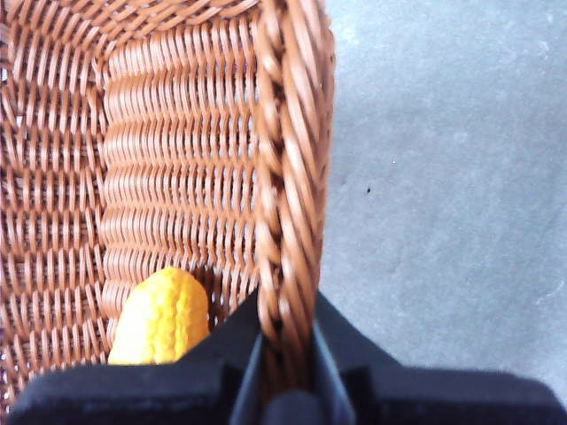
The estimated depth of the spot at (437,251) from the camera is 304 millimetres.
The spot at (290,107) sits 93 millimetres from the camera.
Between the spot at (128,156) and the spot at (306,144), the lens is nearest to the spot at (306,144).
Of the spot at (437,125) and the spot at (126,123), the one sitting further away is the spot at (437,125).
In camera coordinates, the spot at (42,73) has a depth of 206 millimetres.
